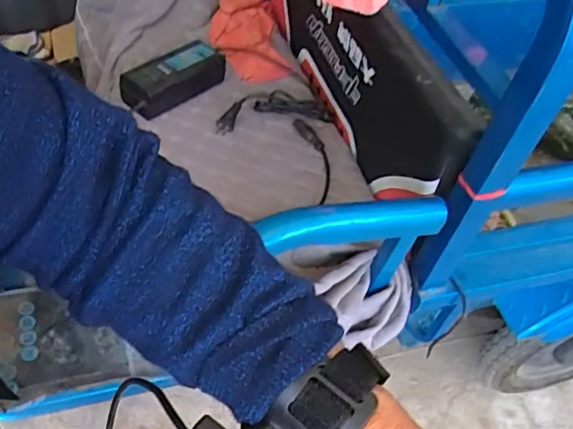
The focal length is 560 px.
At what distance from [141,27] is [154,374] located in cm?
66.5

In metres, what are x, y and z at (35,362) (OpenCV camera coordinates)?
(-0.469, 0.275, 0.981)

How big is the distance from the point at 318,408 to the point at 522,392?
1.267 meters

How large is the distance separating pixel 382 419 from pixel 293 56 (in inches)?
37.26

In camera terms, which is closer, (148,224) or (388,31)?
(148,224)

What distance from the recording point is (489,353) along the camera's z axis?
3.839 feet

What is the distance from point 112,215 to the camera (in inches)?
9.47

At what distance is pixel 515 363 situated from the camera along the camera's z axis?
45.68 inches

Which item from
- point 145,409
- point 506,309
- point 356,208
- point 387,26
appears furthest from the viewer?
point 145,409

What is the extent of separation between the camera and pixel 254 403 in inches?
9.55

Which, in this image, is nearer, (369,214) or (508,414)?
(369,214)

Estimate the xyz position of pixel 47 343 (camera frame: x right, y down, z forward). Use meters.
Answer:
(-0.448, 0.242, 0.993)

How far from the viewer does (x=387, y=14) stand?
74.7 centimetres

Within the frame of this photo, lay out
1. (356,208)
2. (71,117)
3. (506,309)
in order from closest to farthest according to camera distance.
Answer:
(71,117)
(356,208)
(506,309)

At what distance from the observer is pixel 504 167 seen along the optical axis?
25.98 inches

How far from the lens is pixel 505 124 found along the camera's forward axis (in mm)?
638

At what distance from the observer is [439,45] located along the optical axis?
732mm

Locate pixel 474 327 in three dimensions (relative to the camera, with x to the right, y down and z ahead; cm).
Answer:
(41.4, 25.6, 128.3)

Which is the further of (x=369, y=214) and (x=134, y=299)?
(x=369, y=214)

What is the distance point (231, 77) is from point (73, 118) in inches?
32.80

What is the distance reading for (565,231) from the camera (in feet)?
2.753

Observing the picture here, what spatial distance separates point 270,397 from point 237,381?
0.67 inches

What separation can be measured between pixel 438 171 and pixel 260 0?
59.5 centimetres
